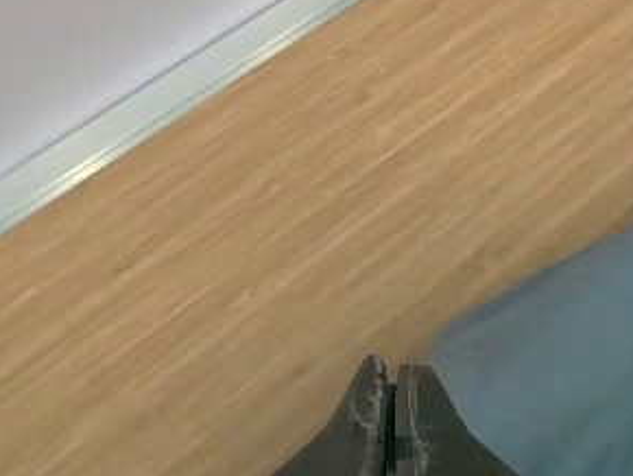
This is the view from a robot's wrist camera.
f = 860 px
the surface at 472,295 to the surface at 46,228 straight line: 211 mm
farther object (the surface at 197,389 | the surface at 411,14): The surface at 411,14
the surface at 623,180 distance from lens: 433 mm
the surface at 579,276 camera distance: 367 mm
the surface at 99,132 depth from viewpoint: 462 mm
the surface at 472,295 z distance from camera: 410 mm
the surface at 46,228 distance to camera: 437 mm
